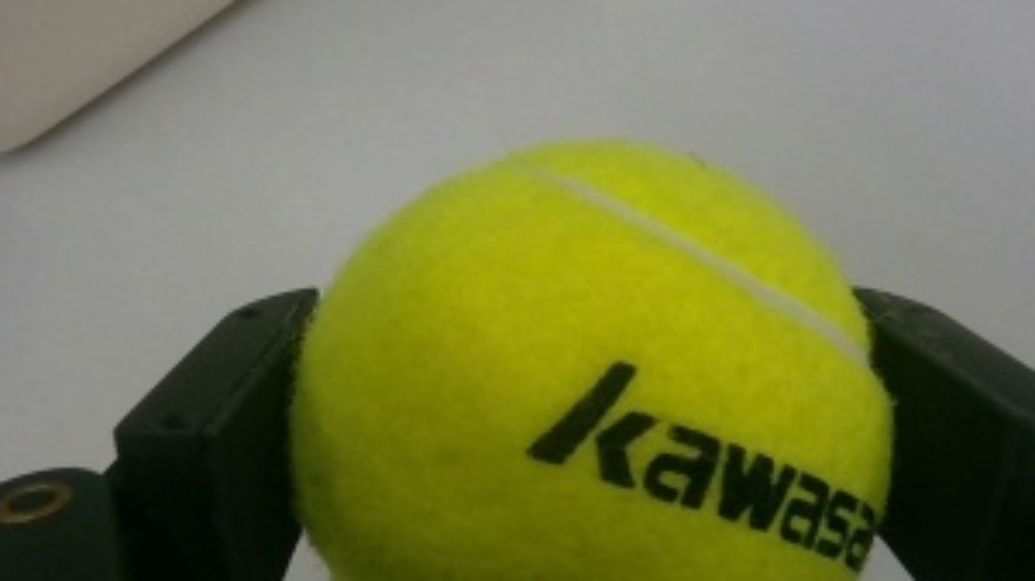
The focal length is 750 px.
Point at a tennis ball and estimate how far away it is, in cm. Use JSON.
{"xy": [589, 414], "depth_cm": 6.4}
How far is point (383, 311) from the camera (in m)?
0.070
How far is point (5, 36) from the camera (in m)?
0.221
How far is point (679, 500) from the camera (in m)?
0.065
